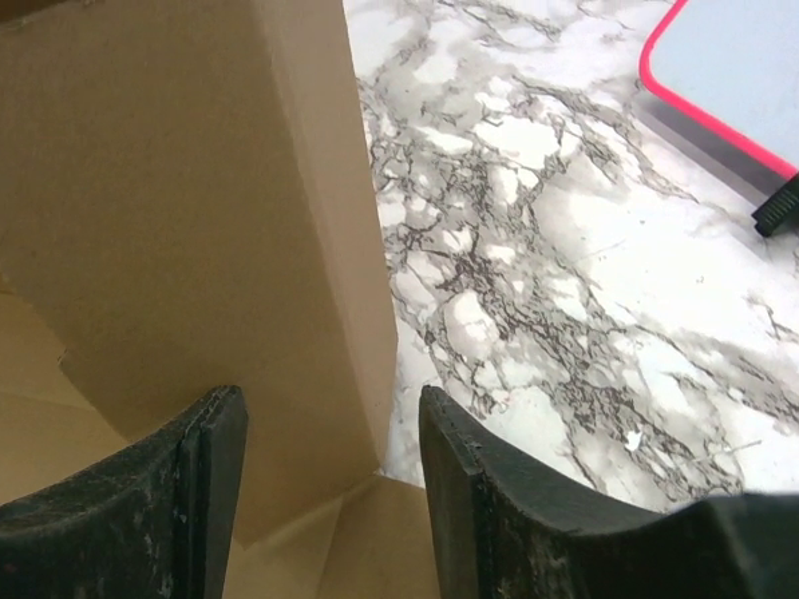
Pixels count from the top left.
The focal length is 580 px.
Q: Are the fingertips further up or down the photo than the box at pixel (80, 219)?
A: Down.
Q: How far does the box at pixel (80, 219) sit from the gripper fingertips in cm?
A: Approximately 7.3 cm.
